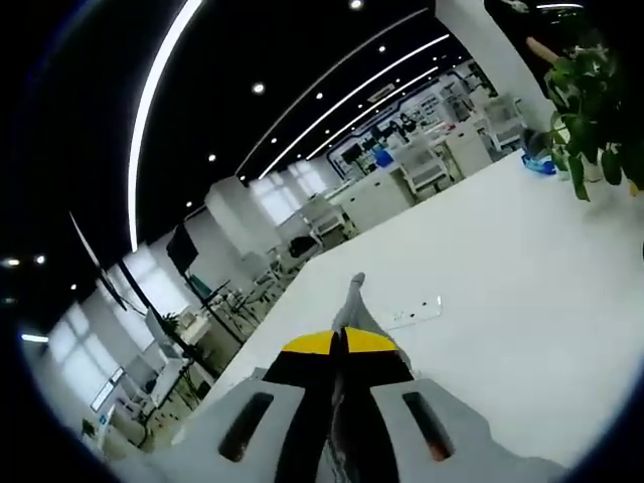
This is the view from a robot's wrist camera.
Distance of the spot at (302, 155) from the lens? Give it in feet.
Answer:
18.5
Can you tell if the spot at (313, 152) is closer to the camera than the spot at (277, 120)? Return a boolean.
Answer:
False
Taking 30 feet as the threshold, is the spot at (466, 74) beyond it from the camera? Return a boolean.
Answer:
False
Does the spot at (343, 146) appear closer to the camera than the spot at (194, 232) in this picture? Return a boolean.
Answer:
False
